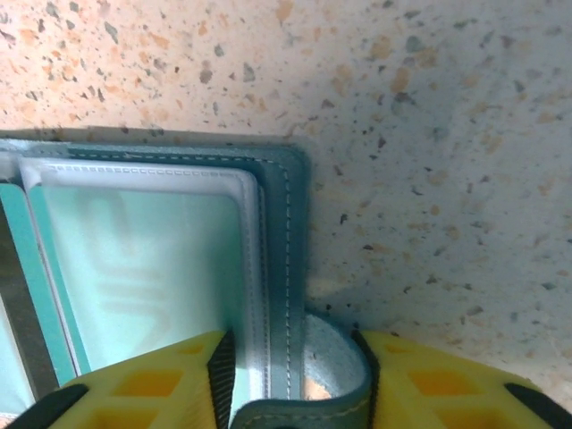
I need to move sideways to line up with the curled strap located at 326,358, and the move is 8 mm right.
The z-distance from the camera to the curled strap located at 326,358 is 87 mm.
